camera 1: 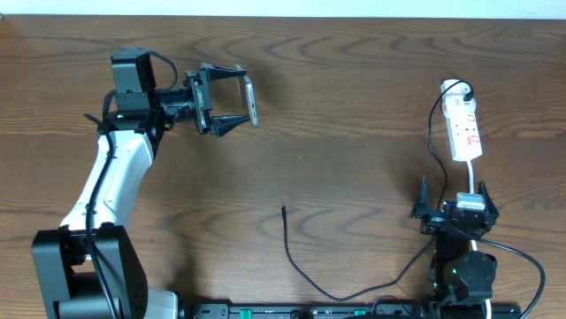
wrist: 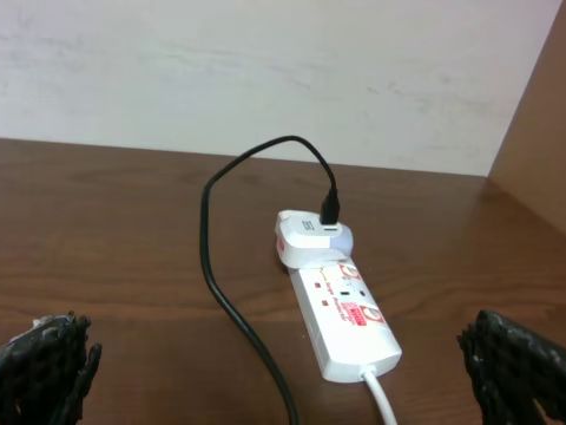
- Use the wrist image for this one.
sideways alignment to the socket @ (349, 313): right: 6.5 centimetres
